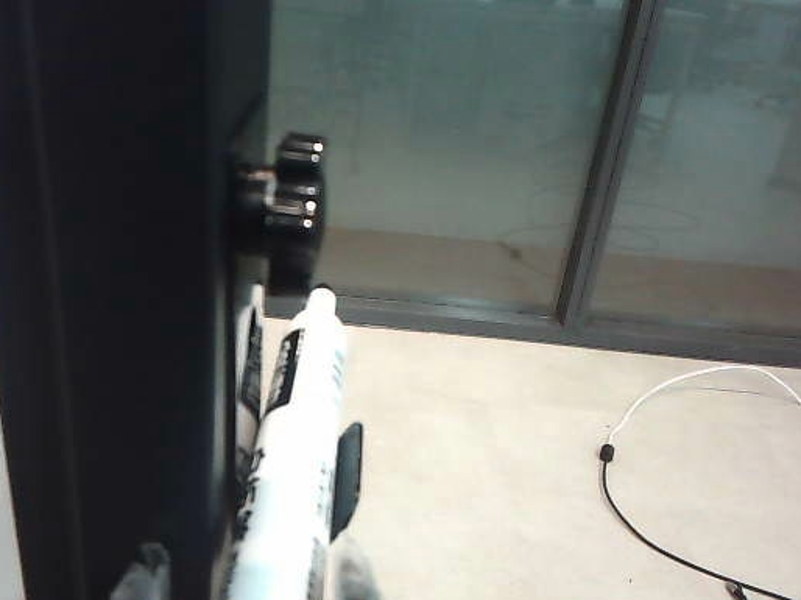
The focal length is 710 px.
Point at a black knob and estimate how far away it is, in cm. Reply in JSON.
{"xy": [281, 203], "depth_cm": 8.9}
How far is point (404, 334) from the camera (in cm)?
196.0
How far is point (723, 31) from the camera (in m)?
1.587
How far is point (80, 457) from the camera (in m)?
0.096
